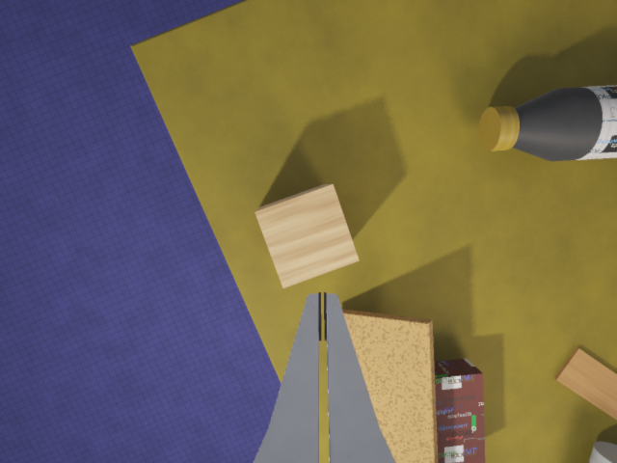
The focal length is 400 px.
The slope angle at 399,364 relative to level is 37°.
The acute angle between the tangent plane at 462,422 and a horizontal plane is 0°.
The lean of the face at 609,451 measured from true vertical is 0°.
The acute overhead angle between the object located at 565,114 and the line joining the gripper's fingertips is 3°.
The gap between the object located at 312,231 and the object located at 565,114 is 11.6 cm.
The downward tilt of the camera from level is 82°.
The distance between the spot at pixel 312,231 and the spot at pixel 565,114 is 18.2 cm.
